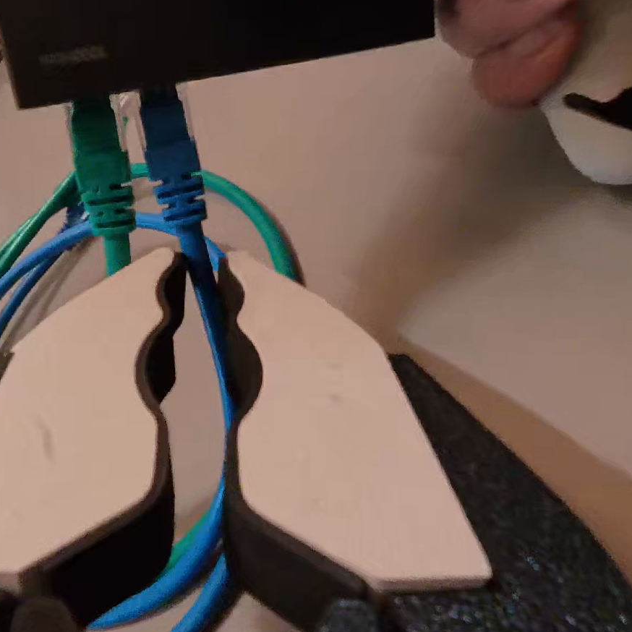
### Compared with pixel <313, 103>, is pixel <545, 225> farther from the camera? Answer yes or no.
No

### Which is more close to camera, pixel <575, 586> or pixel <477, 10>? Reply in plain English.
Looks like pixel <575, 586>.

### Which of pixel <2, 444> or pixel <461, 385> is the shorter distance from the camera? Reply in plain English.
Going with pixel <2, 444>.

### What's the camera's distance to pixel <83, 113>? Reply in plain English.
Close to 11.6 centimeters.

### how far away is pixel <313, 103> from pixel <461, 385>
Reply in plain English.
Roughly 12.1 centimeters.

